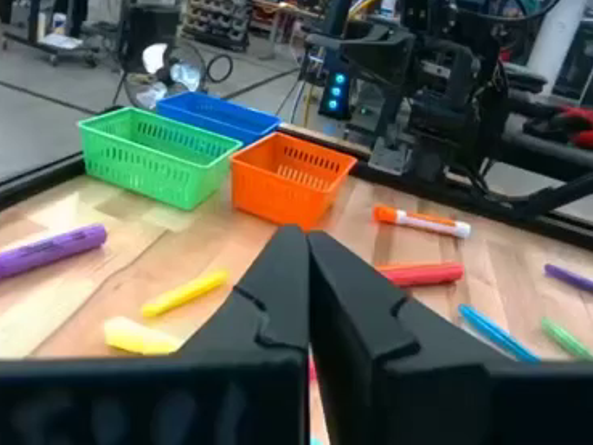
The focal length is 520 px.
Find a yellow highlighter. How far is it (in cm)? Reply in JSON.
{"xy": [188, 289], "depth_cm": 31.5}
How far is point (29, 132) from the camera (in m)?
2.117
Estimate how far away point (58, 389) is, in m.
0.035
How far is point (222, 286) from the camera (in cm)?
33.7
